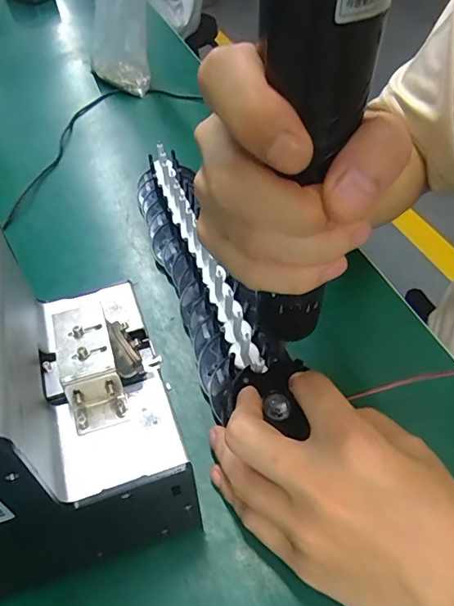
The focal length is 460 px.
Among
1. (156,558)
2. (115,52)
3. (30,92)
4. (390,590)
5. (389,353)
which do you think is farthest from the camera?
(30,92)

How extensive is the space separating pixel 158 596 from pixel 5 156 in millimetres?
1030

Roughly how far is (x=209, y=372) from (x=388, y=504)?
5.78 inches

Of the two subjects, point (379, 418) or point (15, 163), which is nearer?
point (379, 418)

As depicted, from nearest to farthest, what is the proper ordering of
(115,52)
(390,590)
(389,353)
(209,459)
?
(390,590) < (209,459) < (389,353) < (115,52)

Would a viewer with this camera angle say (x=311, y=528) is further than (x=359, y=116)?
Yes

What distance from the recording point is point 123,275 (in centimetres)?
39.0

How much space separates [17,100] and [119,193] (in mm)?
671

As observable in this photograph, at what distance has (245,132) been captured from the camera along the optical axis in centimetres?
14.4

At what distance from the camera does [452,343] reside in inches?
16.77

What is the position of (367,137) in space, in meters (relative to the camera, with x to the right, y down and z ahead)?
(0.047, -0.055, 0.157)

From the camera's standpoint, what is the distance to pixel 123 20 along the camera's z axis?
61.1 cm

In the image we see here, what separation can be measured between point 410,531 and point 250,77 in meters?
0.18

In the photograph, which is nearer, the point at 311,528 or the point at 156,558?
the point at 311,528

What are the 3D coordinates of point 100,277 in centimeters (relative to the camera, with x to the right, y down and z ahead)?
(-10.6, -2.1, 38.5)

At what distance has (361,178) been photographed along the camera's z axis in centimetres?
16.0

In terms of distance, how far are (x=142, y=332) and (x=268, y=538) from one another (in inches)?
4.83

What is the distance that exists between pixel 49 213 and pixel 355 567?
391 mm

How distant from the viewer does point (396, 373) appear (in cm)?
35.7

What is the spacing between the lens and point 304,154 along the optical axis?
146 millimetres

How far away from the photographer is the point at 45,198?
462mm

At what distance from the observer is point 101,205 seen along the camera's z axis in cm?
45.3

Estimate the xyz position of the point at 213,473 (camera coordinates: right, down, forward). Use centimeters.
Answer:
(-0.8, 9.9, 26.6)
